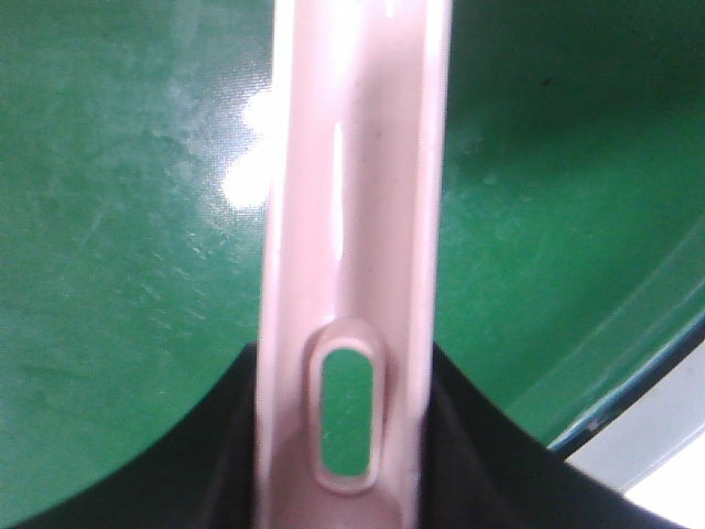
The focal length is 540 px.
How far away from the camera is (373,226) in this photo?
0.113 m

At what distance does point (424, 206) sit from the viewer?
0.103 meters

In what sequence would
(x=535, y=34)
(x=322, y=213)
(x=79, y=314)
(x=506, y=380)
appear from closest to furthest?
(x=322, y=213)
(x=535, y=34)
(x=506, y=380)
(x=79, y=314)

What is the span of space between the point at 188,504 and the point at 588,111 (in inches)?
6.83

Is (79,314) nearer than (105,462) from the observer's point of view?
Yes

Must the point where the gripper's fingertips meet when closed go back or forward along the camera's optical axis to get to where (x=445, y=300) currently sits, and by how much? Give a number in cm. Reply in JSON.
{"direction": "forward", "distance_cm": 10.2}

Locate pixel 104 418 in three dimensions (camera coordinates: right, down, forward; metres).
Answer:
(-0.123, 0.093, 0.288)

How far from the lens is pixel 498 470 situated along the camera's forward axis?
0.070 metres

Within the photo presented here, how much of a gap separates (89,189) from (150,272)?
1.71 inches

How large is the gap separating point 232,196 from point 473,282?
102 millimetres

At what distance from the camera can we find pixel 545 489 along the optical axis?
6.4cm

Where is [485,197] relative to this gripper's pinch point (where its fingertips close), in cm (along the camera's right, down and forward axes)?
(5.4, -4.6, 8.1)

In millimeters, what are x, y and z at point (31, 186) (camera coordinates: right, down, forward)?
(-130, -23, 233)

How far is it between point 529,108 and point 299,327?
124 millimetres

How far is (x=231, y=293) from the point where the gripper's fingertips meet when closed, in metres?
0.130

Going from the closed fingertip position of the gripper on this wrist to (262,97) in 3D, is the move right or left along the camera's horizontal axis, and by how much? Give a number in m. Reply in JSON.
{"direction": "left", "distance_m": 0.028}

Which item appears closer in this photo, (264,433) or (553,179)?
(264,433)

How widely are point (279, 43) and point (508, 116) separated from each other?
0.351 ft

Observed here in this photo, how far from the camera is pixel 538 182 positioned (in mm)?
196

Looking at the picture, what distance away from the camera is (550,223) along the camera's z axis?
20.1cm

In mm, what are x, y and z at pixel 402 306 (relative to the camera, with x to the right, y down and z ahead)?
(12, 13, 103)

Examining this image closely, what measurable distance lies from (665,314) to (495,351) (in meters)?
0.065

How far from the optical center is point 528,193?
0.198 metres

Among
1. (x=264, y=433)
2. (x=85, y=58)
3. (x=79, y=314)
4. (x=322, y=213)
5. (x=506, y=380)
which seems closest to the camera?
(x=264, y=433)

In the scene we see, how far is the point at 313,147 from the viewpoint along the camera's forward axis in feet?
0.370

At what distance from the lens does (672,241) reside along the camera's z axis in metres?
0.197
